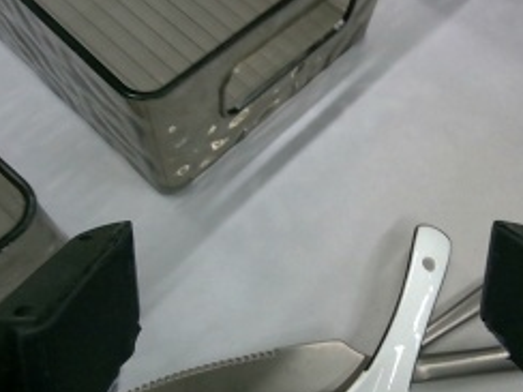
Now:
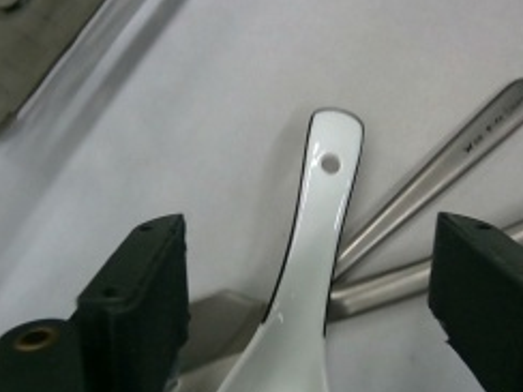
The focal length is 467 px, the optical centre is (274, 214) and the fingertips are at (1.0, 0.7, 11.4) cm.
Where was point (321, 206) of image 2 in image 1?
[419, 292]
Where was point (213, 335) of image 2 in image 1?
[323, 374]
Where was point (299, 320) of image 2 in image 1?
[392, 372]
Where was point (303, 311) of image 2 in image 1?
[396, 366]
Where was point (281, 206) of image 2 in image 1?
[380, 288]
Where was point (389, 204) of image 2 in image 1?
[459, 303]
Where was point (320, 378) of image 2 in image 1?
out of view
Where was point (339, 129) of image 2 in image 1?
[436, 241]
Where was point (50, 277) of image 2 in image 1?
[195, 305]
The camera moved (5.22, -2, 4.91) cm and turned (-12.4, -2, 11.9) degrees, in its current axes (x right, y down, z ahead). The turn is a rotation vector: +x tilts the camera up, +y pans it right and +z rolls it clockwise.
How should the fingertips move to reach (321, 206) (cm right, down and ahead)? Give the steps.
Same point in image 1: (419, 292)
Lens distortion: small
With the camera's turn undone = (419, 292) rotated by (12.4, 2, -11.9) degrees = (439, 158)
Parallax in x = 439 − 321 = 118 px
Pixels from centre = 439 − 274 = 165 px
Depth = (focal length × move right − pixels from centre × move ahead) / parallax = (467 × 5.22 − 165 × 4.91) / 118 = (2437.74 − 810.15) / 118 = 1627.59 / 118 = 13.8 cm
Right of the camera = (x − centre x) × depth / focal length = (321 − 274) × 13.8 / 467 = 1.4 cm
Down from the camera = (y − centre y) × depth / focal length = (206 − 214) × 13.8 / 467 = -0.2 cm
From the fingertips = (right, down, depth) − fingertips = (1.4, -0.2, 13.8) − (1.0, 0.7, 11.4) = (0.4, -0.9, 2.4) cm
Between the fingers? no
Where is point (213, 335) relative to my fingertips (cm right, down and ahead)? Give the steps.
Same point in image 1: (323, 374)
Lens distortion: small
With the camera's turn undone = (323, 374) rotated by (12.4, 2, -11.9) degrees = (357, 254)
Parallax in x = 357 − 213 = 144 px
Pixels from centre = 357 − 274 = 83 px
Depth = (focal length × move right − pixels from centre × move ahead) / parallax = (467 × 5.22 − 83 × 4.91) / 144 = (2437.74 − 407.53) / 144 = 2030.21 / 144 = 14.1 cm
Right of the camera = (x − centre x) × depth / focal length = (213 − 274) × 14.1 / 467 = -1.8 cm
Down from the camera = (y − centre y) × depth / focal length = (335 − 214) × 14.1 / 467 = 3.7 cm
From the fingertips = (right, down, depth) − fingertips = (-1.8, 3.7, 14.1) − (1.0, 0.7, 11.4) = (-2.8, 3.0, 2.7) cm
Between the fingers? no
